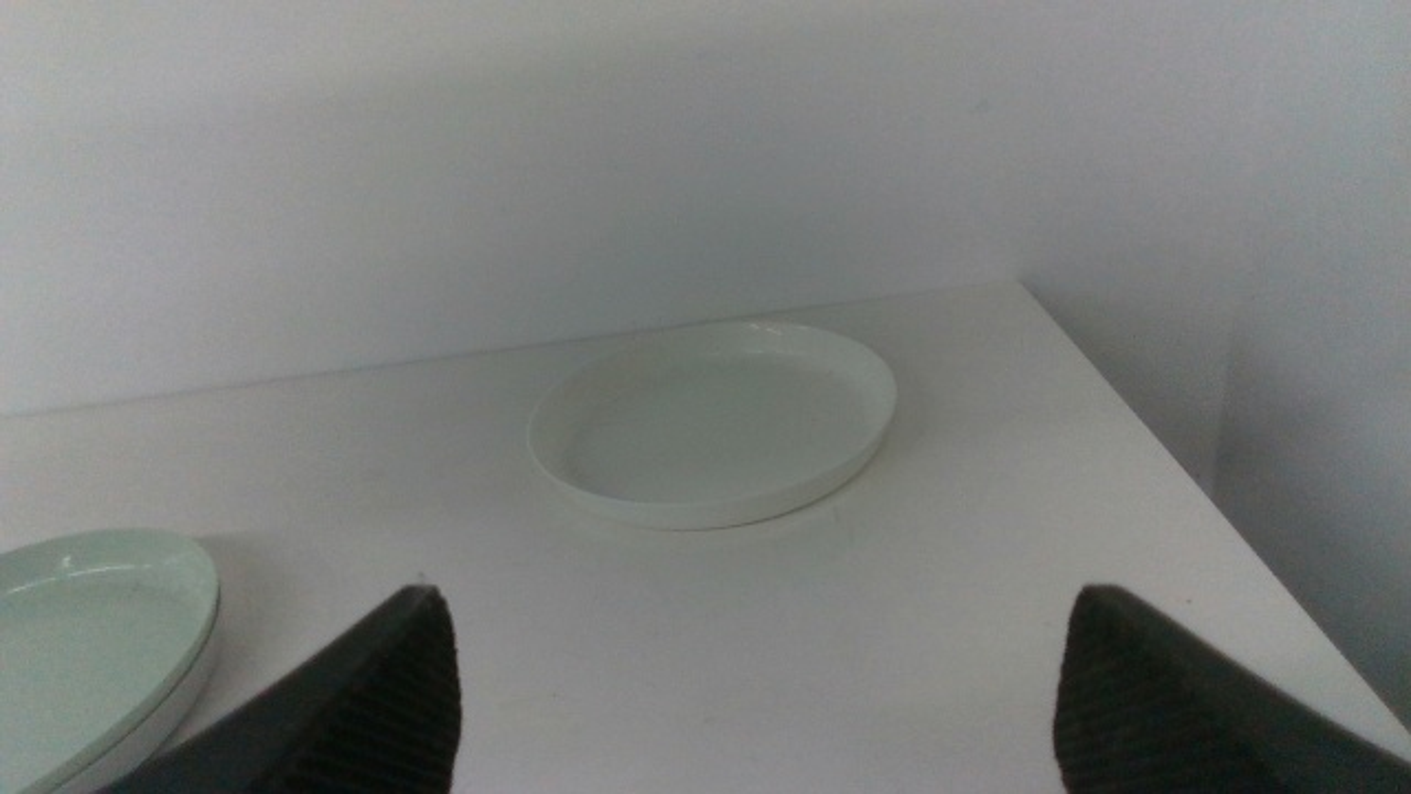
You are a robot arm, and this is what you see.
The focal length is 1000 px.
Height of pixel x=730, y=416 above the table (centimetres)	0.0
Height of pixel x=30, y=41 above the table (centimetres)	20.9
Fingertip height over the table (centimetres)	18.0
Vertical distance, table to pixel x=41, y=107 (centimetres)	17.3
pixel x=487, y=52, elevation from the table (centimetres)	17.5
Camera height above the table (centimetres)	26.6
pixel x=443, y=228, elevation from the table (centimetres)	7.6
